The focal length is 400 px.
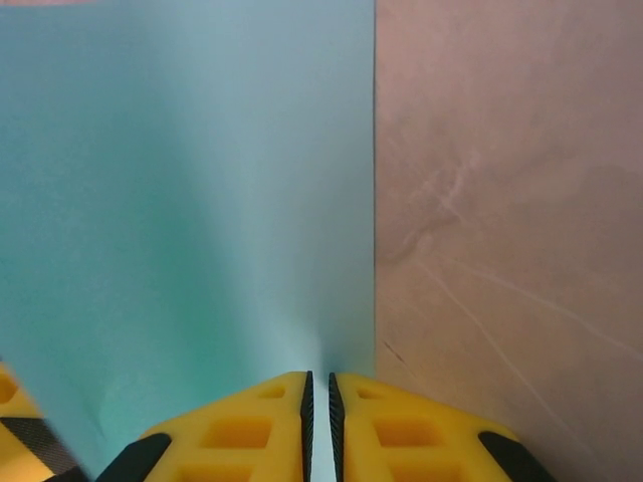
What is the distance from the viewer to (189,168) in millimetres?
93

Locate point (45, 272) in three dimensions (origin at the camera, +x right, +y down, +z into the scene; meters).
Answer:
(-0.084, 0.009, 0.122)

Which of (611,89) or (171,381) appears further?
(171,381)

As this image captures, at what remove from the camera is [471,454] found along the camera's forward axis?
5.7cm

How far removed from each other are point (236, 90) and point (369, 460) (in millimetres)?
68

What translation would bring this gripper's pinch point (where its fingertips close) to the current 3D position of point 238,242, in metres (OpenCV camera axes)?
(-0.020, -0.035, 0.001)

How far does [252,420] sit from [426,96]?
6.0cm

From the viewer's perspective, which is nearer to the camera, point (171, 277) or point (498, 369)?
point (498, 369)

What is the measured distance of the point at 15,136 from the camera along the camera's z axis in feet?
0.344

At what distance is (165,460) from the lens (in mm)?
56

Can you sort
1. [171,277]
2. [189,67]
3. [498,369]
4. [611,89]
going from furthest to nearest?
[171,277] → [189,67] → [498,369] → [611,89]

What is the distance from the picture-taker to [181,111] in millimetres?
88

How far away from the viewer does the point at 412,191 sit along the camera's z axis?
6.0 cm

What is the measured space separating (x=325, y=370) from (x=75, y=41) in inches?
3.72

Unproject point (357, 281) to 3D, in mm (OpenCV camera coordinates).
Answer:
(8, 7, 75)

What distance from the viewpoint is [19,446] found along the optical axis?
4.45 inches

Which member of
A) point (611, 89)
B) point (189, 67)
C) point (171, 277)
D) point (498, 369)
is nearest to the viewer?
point (611, 89)

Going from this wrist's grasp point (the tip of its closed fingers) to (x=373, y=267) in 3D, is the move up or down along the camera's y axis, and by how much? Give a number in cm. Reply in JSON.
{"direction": "up", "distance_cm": 3.1}

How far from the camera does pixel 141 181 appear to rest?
99 millimetres

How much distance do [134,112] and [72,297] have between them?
66 millimetres

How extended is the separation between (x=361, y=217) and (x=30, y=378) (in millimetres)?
123

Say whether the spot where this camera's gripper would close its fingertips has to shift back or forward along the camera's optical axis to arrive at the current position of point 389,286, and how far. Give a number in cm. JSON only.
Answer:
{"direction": "back", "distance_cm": 2.2}

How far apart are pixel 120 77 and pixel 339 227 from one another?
0.061 metres

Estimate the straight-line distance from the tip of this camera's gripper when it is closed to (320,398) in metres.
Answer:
0.006

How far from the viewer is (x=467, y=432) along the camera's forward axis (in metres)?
0.062

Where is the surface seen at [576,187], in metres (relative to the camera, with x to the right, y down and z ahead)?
(0.030, -0.006, 0.045)

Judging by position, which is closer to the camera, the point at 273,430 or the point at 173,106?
the point at 273,430
